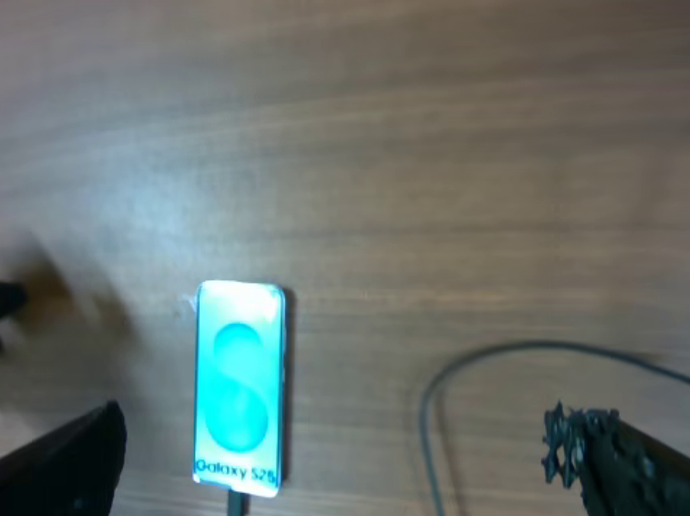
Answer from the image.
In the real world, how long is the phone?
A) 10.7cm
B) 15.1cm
B)
